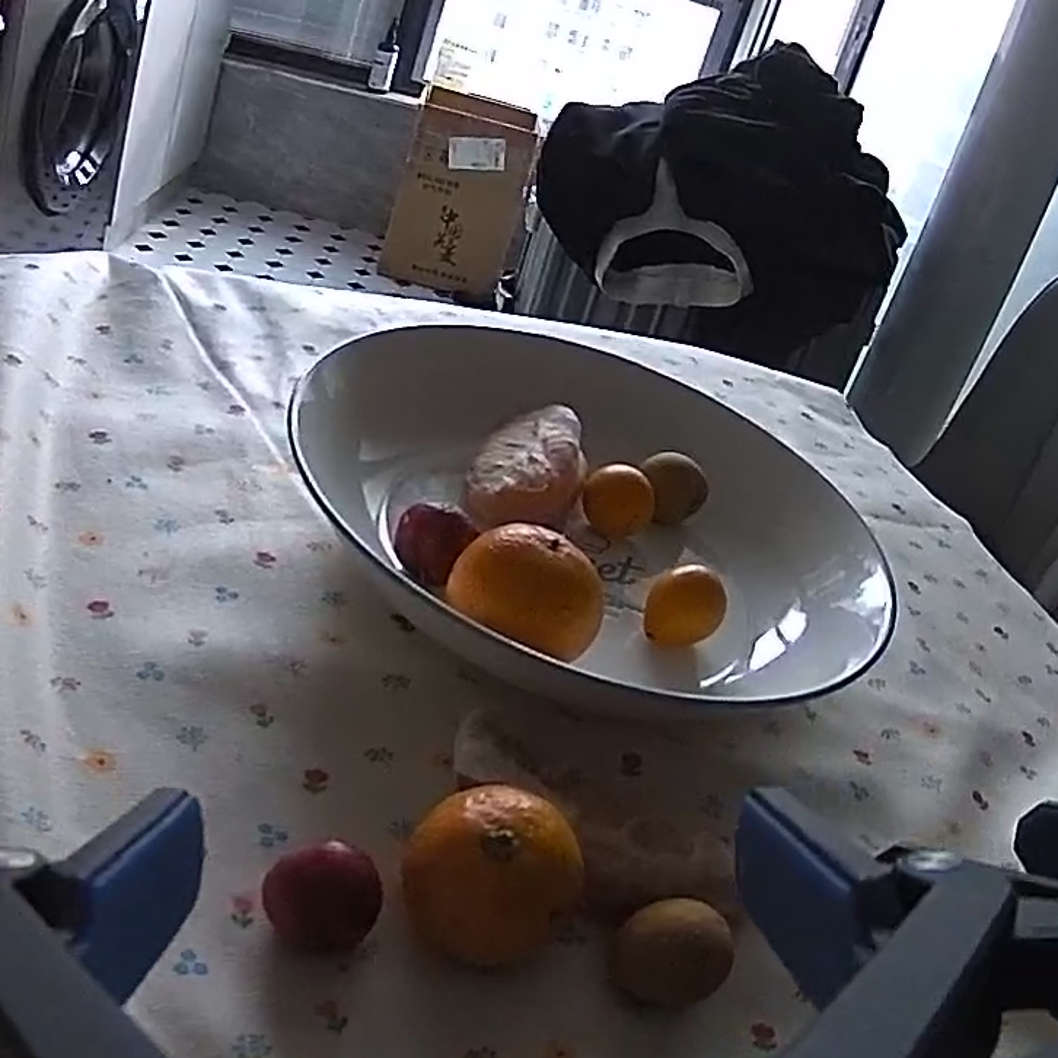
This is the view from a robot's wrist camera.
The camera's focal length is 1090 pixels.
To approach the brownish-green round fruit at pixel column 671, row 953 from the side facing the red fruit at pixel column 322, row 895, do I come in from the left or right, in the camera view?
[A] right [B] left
B
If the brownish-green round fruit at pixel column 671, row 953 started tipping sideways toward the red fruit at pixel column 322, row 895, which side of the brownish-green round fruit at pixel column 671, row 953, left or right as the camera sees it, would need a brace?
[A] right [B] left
B
